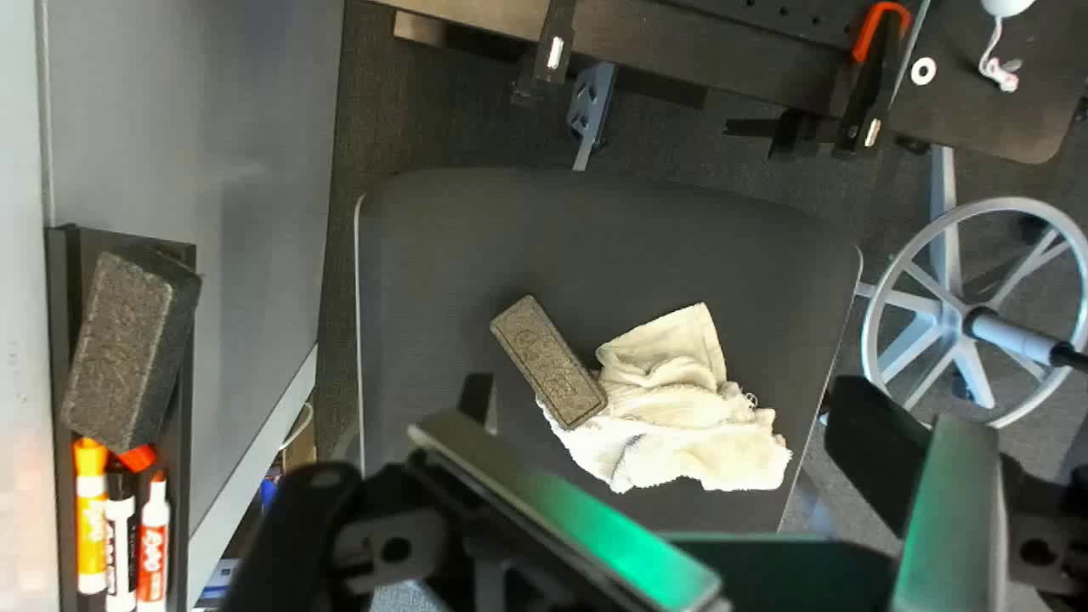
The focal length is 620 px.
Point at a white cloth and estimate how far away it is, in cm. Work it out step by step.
Location: (680, 425)
Edge pixels: (611, 340), (709, 490)
Size in pixels = sqrt((709 - 611)^2 + (490 - 340)^2) = 179 px
Physical size ≈ 18.8 cm
Distance = focal length * physical size / size in pixels = 620 * 18.8 / 179 = 65.1 cm
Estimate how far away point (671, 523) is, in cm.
67.6
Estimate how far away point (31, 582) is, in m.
0.418
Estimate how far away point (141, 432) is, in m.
0.402
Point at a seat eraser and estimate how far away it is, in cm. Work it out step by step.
Location: (552, 361)
Edge pixels: (506, 309), (588, 418)
Size in pixels = sqrt((588 - 506)^2 + (418 - 309)^2) = 136 px
Physical size ≈ 13.3 cm
Distance = focal length * physical size / size in pixels = 620 * 13.3 / 136 = 60.6 cm
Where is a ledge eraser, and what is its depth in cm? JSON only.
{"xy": [128, 348], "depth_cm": 37.7}
